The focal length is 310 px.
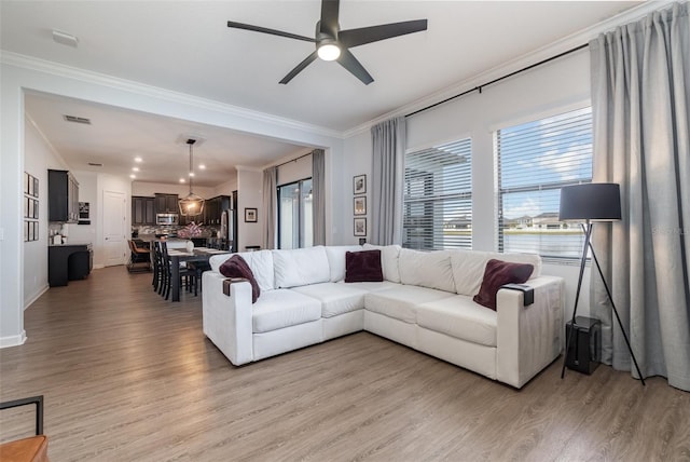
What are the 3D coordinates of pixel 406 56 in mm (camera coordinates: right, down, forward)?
(642, -1803, 3191)

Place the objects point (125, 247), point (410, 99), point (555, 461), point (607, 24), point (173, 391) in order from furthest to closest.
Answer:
point (125, 247), point (410, 99), point (607, 24), point (173, 391), point (555, 461)

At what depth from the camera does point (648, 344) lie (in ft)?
8.13

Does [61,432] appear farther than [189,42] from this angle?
No

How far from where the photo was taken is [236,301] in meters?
2.66

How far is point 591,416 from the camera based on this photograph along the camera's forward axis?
1959 mm

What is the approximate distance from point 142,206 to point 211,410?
1071cm

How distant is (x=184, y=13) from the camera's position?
2529 millimetres

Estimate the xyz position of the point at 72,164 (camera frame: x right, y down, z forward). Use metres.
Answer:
(-7.04, -1.71, 7.97)

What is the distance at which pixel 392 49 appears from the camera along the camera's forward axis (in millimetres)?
3059

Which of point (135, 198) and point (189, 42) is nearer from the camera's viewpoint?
point (189, 42)

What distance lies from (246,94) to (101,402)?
3.58m

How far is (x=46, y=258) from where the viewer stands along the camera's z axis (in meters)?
6.18

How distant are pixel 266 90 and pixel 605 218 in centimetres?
379

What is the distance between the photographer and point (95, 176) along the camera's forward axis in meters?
9.17

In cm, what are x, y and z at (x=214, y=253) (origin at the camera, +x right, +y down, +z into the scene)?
(-240, 40, 564)

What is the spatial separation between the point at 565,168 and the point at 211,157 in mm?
6768

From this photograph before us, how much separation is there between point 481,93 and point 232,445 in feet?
13.5

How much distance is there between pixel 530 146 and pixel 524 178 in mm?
343

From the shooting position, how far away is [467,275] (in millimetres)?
3227

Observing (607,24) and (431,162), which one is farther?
(431,162)

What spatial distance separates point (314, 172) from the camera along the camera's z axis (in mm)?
6332

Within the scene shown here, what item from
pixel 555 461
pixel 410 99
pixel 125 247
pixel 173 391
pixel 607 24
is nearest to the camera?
pixel 555 461
